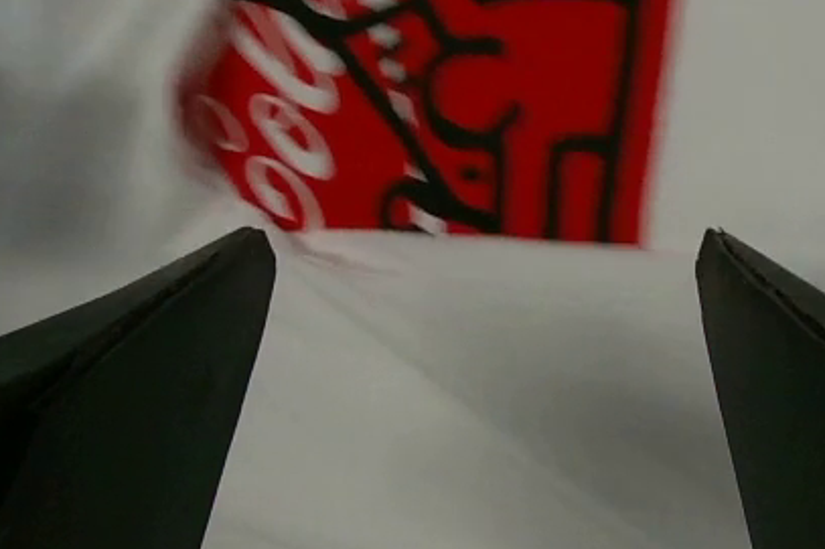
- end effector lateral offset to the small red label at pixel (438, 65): Left by 21 millimeters
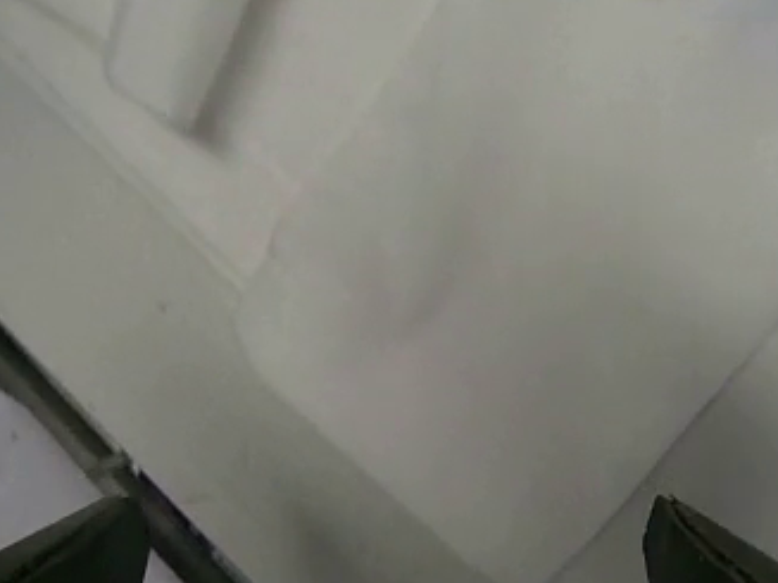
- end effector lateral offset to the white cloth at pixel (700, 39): Right by 53 millimeters
